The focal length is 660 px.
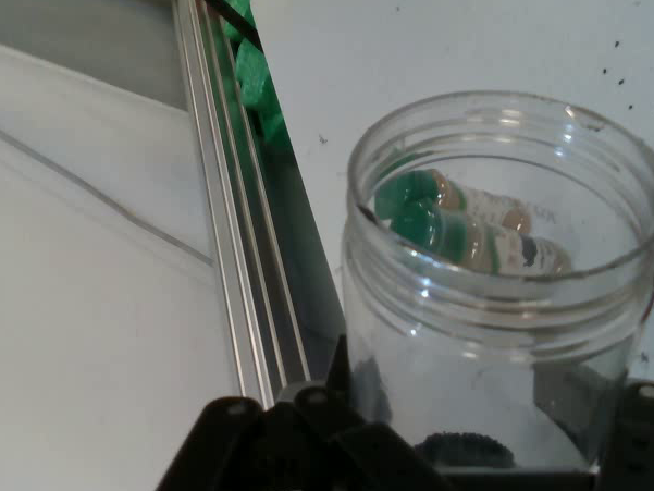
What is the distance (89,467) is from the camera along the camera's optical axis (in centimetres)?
53.5

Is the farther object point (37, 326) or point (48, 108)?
point (48, 108)

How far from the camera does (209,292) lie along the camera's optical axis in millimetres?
729

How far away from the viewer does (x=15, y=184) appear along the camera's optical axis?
0.672 meters

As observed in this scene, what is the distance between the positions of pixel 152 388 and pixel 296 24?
1.256 ft

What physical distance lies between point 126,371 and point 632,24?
0.490 m

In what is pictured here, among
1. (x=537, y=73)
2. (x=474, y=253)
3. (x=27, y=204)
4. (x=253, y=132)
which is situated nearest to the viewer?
(x=474, y=253)

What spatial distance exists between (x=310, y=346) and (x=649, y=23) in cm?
42.8

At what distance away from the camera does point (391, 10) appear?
54.3 cm

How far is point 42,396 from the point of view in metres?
0.552

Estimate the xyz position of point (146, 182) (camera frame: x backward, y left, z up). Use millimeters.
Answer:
(-781, 213, 75)

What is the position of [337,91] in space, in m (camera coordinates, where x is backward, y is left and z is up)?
(-0.581, -0.010, 0.135)

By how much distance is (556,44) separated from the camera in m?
0.398

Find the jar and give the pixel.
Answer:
(502, 282)

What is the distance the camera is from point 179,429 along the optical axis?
600 mm

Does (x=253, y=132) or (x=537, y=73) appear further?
(x=253, y=132)

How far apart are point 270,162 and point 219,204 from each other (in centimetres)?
14.0

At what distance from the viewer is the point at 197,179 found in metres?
0.832
